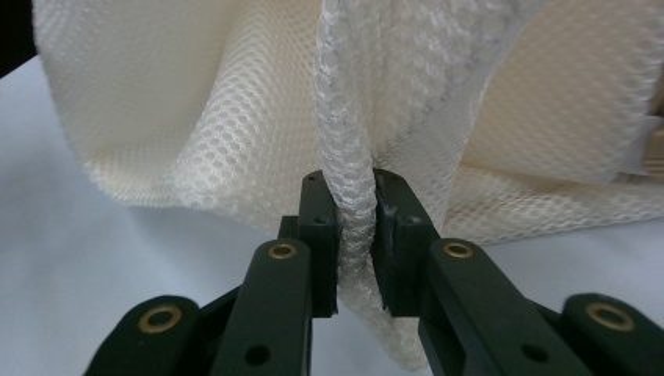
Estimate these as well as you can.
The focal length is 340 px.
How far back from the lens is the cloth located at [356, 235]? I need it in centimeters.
9.5
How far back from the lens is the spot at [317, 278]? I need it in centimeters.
8.3
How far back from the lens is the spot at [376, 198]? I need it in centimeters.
9.5
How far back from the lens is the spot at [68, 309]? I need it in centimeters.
19.8
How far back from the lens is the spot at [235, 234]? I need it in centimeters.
19.8
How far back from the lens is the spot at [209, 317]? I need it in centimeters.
6.6
